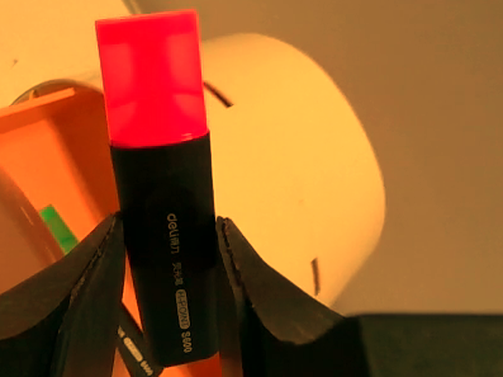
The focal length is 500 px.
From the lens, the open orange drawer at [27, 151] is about 26.1 centimeters away.
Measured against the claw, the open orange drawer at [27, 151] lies left.
